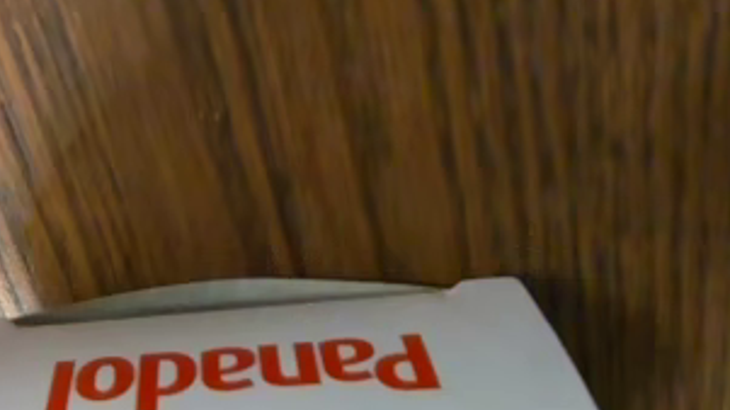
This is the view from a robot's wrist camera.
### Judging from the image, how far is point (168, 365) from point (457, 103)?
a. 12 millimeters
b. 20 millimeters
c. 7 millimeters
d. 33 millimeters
d

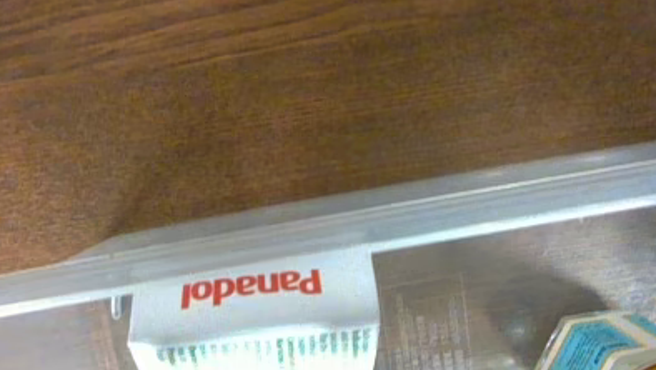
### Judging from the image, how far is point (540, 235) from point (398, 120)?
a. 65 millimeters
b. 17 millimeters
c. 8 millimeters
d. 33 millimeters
a

